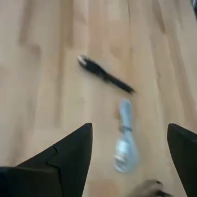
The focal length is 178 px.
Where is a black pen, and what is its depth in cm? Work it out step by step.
Pixel: (105, 77)
Opposite edges: (77, 57), (129, 93)
Size in pixels = √((129 − 77)² + (93 − 57)²) = 63 px
Physical size ≈ 13.1 cm
Distance from the camera = focal length × physical size ÷ size in pixels = 178 × 13.1 ÷ 63 = 37.0 cm
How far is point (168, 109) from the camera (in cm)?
38.3
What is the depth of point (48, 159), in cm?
6.2
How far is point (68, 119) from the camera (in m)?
0.321
